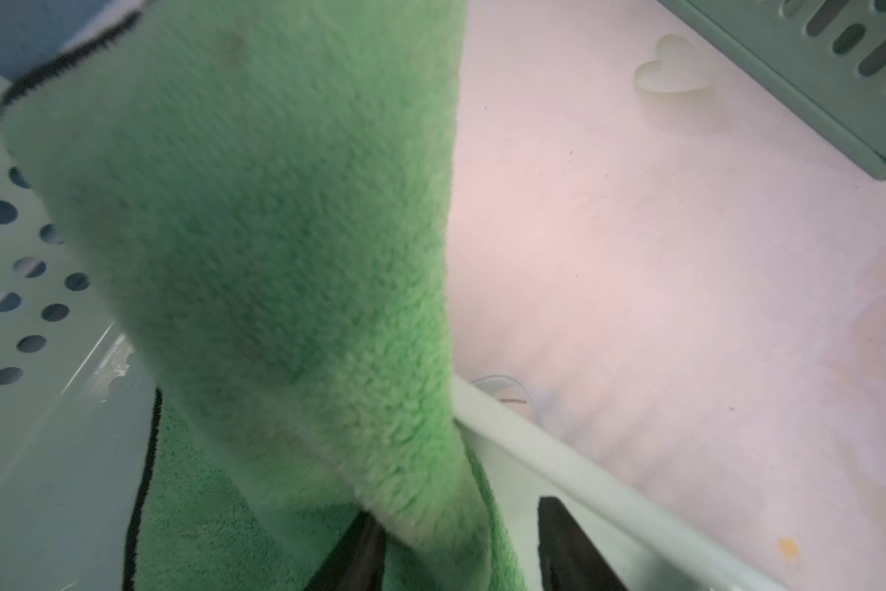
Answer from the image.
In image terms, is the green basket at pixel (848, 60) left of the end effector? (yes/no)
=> No
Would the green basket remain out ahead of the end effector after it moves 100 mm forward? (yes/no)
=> No
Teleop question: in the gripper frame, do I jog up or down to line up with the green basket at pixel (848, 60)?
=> Up
